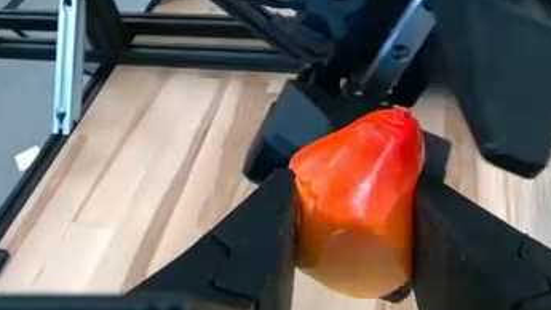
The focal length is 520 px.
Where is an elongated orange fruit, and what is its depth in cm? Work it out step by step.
Pixel: (356, 170)
Opposite edges: (357, 120), (357, 296)
Size in pixels = 296 − 120 = 176 px
Physical size ≈ 3.3 cm
Distance from the camera = focal length × physical size / size in pixels = 520 × 3.3 / 176 = 9.8 cm
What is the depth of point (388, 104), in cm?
17.8
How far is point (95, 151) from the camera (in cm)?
50.0
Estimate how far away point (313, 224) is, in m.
0.091
